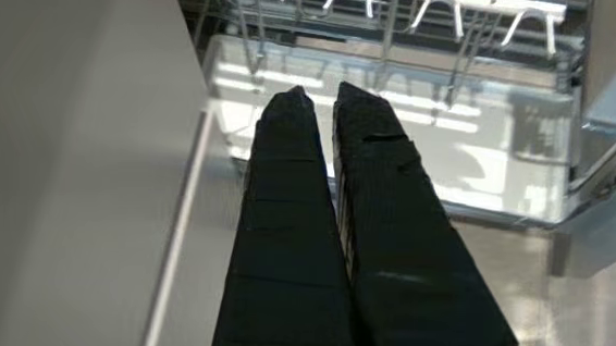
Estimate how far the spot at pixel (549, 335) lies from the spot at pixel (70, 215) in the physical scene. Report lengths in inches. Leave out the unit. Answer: 26.9
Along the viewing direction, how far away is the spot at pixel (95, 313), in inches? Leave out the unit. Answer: 14.2
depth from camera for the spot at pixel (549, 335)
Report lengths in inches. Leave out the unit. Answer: 33.3
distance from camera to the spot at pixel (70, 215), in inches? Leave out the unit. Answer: 12.0
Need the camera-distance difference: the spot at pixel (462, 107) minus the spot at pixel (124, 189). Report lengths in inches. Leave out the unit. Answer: 15.7
